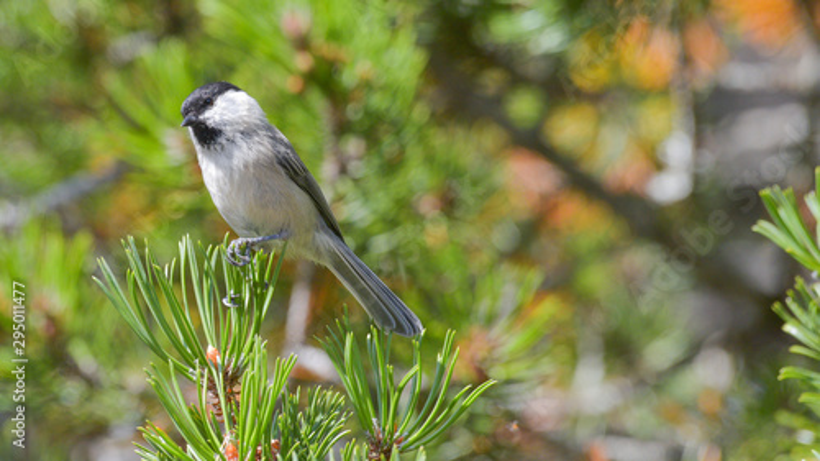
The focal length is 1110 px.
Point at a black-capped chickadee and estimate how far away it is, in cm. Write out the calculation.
Location: (277, 197)
Endpoints: (189, 95), (405, 335)
Apparent span = sqrt((405 - 189)^2 + (335 - 95)^2) = 323 px
True span: about 12.0 cm
Distance = focal length * true span / apparent span = 1110 * 12.0 / 323 = 41.2 cm
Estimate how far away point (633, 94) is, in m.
0.543
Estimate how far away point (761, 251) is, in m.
0.476
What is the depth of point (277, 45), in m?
0.378
